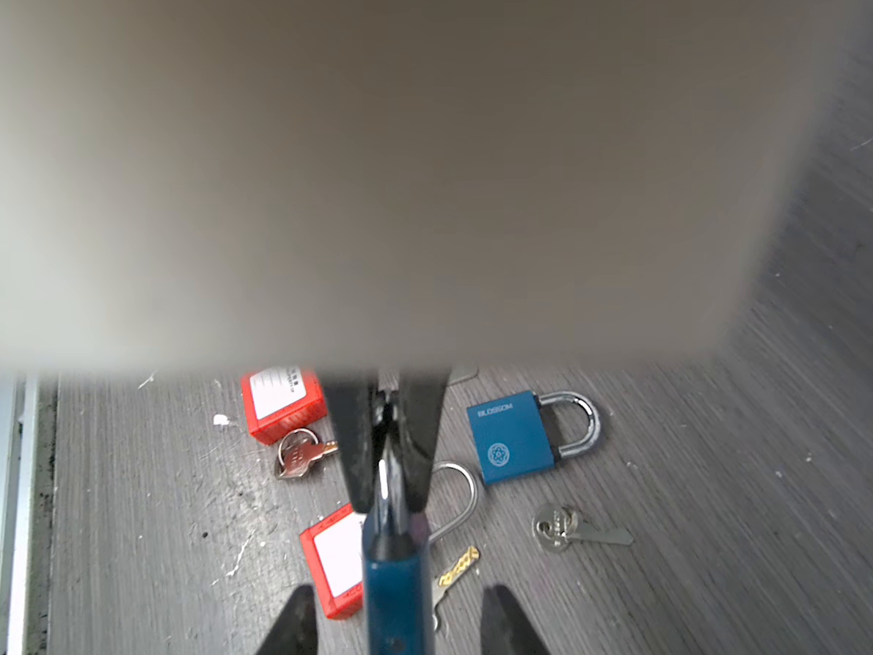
compared to the blue padlock seen at (395, 601), the silver key seen at (579, 531) is more to the right in this shot.
Best lateral move for the gripper to line up with the gold key seen at (458, 570): right.
the gold key seen at (458, 570) is the destination; in depth from the camera, the blue padlock seen at (395, 601) goes farther
Compared with the silver key seen at (579, 531), the blue padlock seen at (395, 601) is, in distance from the camera, closer.
